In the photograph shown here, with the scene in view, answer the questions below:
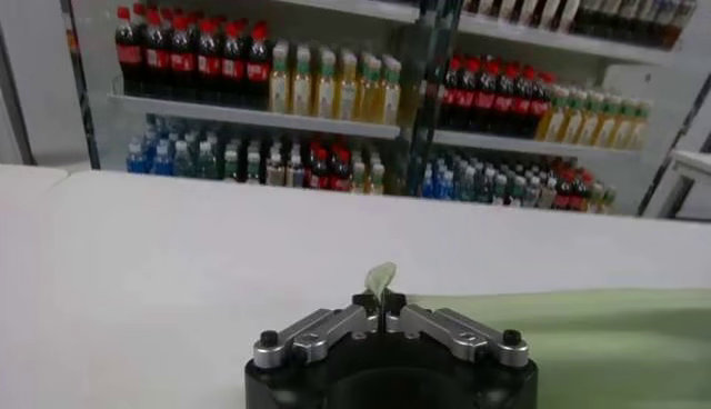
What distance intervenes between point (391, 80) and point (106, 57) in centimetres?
84.2

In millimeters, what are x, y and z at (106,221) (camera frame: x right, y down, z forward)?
(-274, 17, 394)

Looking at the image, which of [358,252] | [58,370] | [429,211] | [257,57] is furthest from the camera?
[257,57]

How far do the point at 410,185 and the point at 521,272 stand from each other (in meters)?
0.819

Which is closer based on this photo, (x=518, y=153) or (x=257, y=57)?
(x=257, y=57)

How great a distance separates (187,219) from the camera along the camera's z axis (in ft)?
1.379

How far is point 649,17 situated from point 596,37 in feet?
0.602

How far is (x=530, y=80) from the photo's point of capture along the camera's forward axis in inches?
48.74

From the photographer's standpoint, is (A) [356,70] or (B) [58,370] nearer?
(B) [58,370]

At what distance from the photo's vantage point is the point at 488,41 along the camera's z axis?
1.420 m

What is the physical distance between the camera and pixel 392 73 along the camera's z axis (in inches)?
45.84

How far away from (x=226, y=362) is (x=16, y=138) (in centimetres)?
201.4

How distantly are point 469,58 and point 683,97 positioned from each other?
784 mm

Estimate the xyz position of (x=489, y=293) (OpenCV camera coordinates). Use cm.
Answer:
(14.0, 9.3, 38.6)

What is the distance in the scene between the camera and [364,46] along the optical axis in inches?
53.67

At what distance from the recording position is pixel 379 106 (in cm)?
119.5

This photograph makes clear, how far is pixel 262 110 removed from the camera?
44.33 inches

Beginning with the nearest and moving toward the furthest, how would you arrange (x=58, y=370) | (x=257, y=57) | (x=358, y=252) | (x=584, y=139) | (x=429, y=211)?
(x=58, y=370) → (x=358, y=252) → (x=429, y=211) → (x=257, y=57) → (x=584, y=139)

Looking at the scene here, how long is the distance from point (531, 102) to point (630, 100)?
0.394 m

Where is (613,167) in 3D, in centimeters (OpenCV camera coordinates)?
(109.5, -16.5, 154.2)

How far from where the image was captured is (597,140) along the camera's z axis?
1.360 m

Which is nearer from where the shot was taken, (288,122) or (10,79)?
(288,122)

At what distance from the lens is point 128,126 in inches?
46.92
